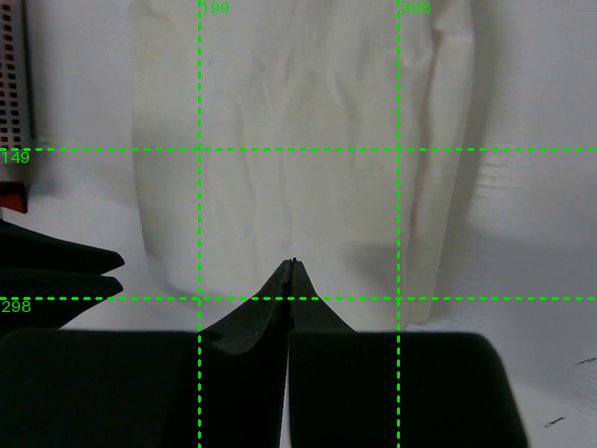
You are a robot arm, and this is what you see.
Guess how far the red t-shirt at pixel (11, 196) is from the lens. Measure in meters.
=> It's roughly 0.490 m from the lens.
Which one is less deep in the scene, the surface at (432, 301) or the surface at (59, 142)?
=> The surface at (432, 301) is in front.
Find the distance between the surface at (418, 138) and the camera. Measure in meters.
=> 0.159 m, roughly.
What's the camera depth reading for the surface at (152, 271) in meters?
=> Roughly 0.293 m.
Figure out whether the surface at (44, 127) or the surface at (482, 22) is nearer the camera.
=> The surface at (482, 22) is the nearer one.
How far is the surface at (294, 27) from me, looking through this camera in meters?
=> Approximately 0.187 m.
